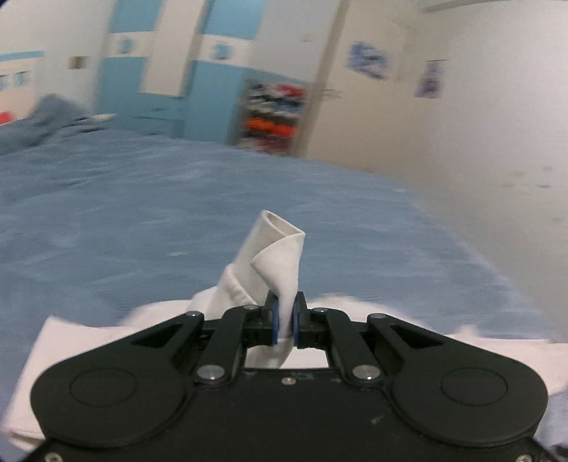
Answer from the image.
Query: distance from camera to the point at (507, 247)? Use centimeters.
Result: 122.8
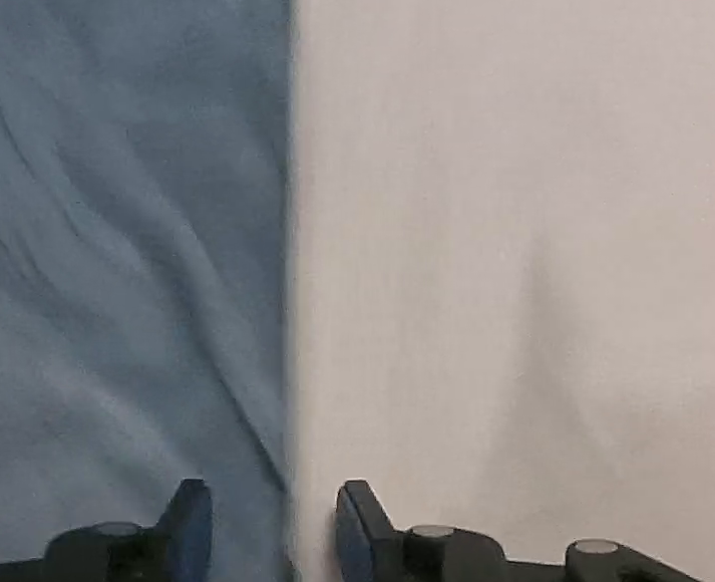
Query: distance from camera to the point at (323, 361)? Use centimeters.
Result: 19.9
